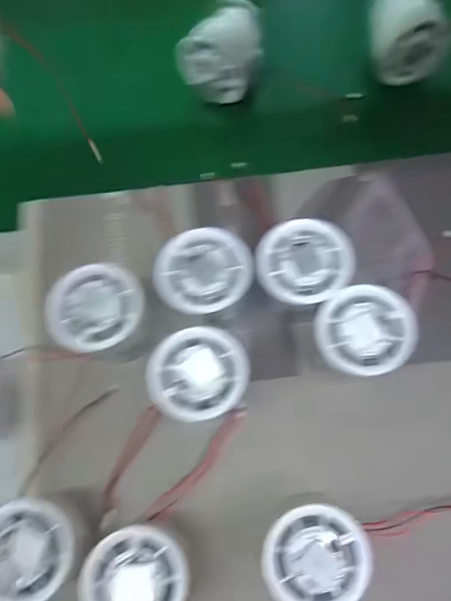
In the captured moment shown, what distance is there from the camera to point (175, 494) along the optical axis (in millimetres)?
269

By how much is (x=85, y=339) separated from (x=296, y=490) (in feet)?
0.577

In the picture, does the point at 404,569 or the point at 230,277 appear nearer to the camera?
the point at 230,277

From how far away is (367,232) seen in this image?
34.1cm

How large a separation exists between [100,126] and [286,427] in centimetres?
30.6

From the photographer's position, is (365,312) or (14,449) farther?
(14,449)

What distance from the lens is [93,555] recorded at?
0.226 m

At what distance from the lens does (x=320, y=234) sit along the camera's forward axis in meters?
0.281

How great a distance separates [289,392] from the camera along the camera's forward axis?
0.296 meters

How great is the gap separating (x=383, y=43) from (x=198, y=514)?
0.402 meters

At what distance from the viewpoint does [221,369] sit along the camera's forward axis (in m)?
0.256

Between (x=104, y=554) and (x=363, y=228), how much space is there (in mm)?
294

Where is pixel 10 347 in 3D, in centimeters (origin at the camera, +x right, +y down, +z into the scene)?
(-16.3, 3.7, 32.3)

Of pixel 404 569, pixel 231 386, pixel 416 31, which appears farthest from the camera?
pixel 416 31

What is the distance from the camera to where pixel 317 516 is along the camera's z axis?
22.7 centimetres

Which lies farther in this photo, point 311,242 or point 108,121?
point 108,121

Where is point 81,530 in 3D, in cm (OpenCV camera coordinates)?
(-9.9, 15.8, 27.4)

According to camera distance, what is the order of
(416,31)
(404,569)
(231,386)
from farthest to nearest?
(416,31) > (404,569) > (231,386)

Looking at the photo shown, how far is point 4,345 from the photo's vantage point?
1.057 feet

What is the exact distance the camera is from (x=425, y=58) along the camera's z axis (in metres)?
0.384

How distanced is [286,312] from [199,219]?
106 millimetres

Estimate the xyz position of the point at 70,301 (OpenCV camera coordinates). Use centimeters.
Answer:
(-9.9, 0.2, 27.4)

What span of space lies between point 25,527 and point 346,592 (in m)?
0.187
